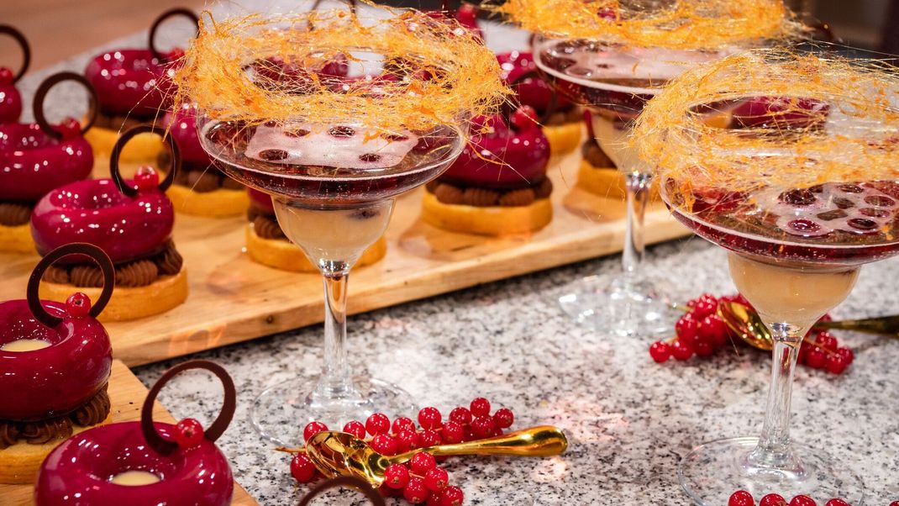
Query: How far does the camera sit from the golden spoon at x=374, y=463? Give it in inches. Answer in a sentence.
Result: That's 27.1 inches.
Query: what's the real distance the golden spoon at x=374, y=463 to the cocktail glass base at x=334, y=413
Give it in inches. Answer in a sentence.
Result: My estimate is 2.8 inches.
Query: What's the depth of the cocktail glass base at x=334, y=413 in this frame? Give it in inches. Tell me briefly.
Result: 29.7 inches from the camera.
